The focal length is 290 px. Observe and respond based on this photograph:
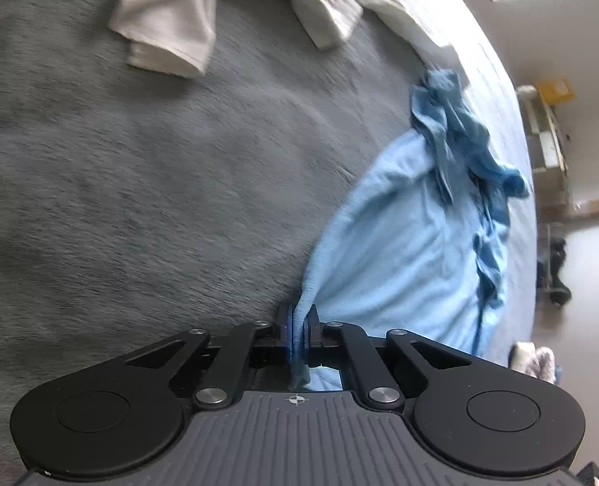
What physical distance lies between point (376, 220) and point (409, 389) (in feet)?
0.515

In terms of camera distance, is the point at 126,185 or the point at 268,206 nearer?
the point at 126,185

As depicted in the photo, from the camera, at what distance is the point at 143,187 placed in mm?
121

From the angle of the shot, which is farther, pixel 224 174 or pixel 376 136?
pixel 376 136

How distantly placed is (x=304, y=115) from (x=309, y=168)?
0.039m

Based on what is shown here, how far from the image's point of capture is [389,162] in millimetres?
228

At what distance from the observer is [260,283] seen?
15.7cm

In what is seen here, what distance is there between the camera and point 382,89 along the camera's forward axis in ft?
0.809

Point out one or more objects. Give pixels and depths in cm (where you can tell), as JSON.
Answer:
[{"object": "shelf", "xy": [547, 134]}, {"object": "grey plush bed cover", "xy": [160, 204], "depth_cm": 12.6}, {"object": "light blue garment", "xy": [406, 251], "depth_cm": 23.6}]

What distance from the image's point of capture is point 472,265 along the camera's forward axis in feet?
1.055

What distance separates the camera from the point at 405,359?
7.7cm

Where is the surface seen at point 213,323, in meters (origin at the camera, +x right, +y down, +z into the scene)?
(-0.043, 0.040, 0.138)

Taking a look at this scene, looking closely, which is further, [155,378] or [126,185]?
[126,185]

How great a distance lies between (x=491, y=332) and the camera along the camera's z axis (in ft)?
1.069

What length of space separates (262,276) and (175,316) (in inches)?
2.06

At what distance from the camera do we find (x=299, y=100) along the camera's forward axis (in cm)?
18.5

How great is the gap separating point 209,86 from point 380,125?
0.153 m

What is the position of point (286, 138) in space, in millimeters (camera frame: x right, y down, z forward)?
(-8, -65, 176)
